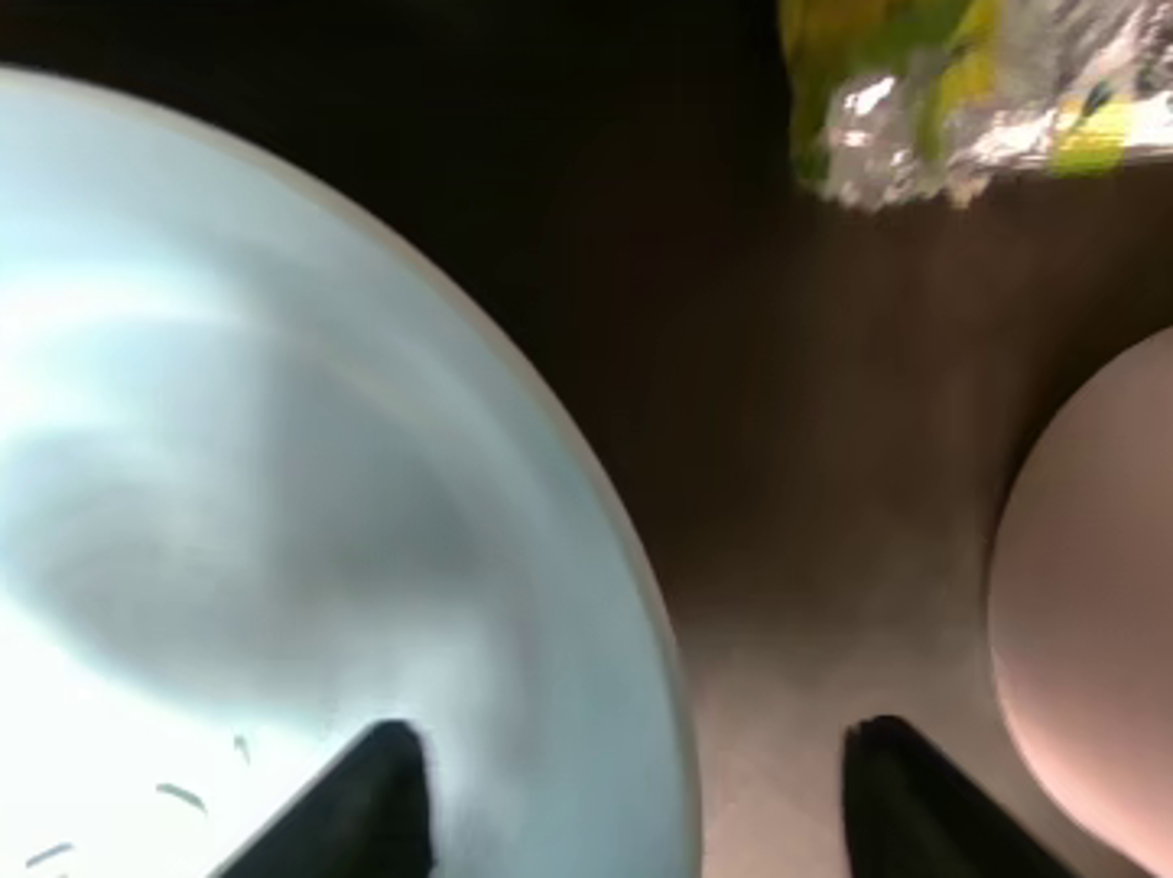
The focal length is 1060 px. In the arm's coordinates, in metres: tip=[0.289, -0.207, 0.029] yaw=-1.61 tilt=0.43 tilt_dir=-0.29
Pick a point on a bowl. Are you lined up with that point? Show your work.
Bowl: at (99, 492)
Where the gripper would land: (598, 667)
Error right in the image ≈ -0.054 m
Error up in the image ≈ 0.023 m
Image right, in the arm's axes = (cos(yaw), sin(yaw)) = (cos(-1.61), sin(-1.61)) = (-0.039, -0.999)
Image up, in the arm's axes = (-sin(yaw), cos(yaw)) = (0.999, -0.039)
Move = error right * image right + error up * image up = -0.054 * (-0.039, -0.999) + 0.023 * (0.999, -0.039) = (0.025, 0.053) m
New position = tip + move = (0.289, -0.207) + (0.025, 0.053) = (0.314, -0.154) m
Length of the move = sqrt(0.025^2 + 0.053^2) = 0.059 m
Lined up (within 0.02 m)? 0.059 >= 0.02, so no
